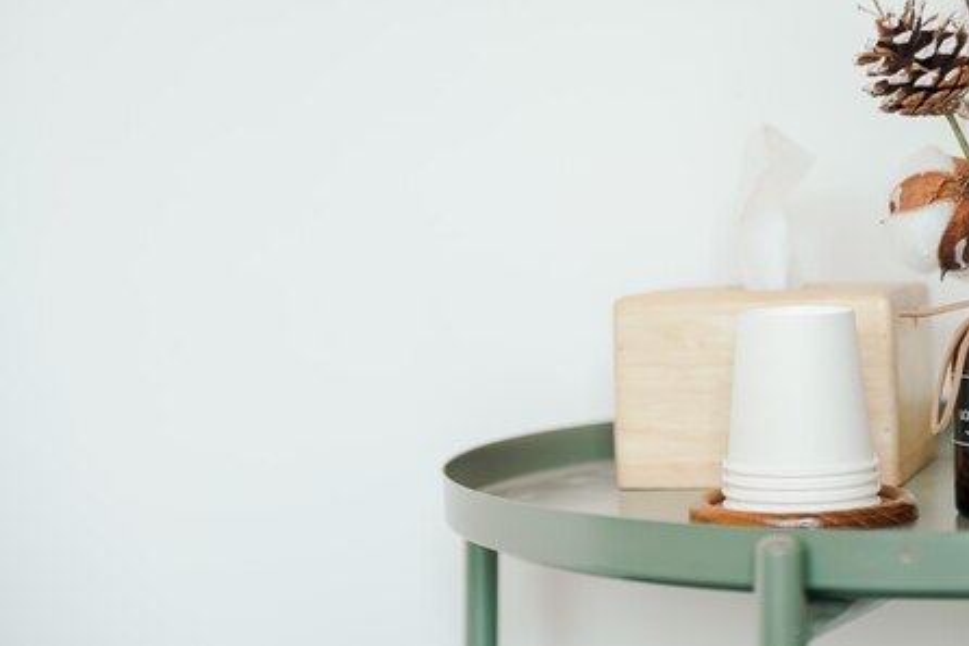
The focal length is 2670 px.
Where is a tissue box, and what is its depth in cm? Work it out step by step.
Position in the image: (702, 379)
Edges: (615, 390), (930, 366)
Size in pixels = √((930 - 615)² + (390 - 366)²) = 316 px
Actual size ≈ 15.0 cm
Depth = focal length × actual size / size in pixels = 2670 × 15.0 / 316 = 126.7 cm
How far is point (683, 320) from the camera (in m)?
1.27
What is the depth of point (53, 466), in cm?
153.1
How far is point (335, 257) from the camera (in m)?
1.54
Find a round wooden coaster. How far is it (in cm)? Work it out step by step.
Position in the image: (852, 518)
Edges: (689, 516), (915, 512)
Size in pixels = √((915 - 689)² + (516 - 512)²) = 226 px
Actual size ≈ 9.8 cm
Depth = focal length × actual size / size in pixels = 2670 × 9.8 / 226 = 115.8 cm
